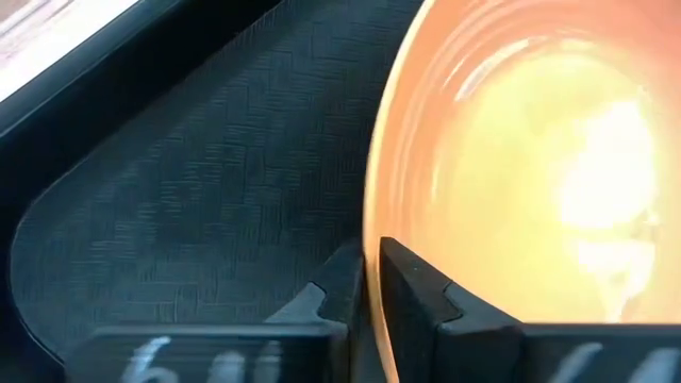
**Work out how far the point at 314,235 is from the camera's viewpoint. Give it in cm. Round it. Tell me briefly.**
Close to 15 cm.

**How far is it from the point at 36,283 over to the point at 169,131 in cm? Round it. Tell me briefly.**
Straight line: 8 cm.

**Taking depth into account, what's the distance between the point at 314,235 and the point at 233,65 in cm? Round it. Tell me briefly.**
Around 8 cm.

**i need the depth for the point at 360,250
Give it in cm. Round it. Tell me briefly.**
I'd say 9 cm.

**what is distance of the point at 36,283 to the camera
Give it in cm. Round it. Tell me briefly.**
Roughly 13 cm.

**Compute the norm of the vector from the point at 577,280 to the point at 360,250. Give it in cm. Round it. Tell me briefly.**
That's roughly 11 cm.

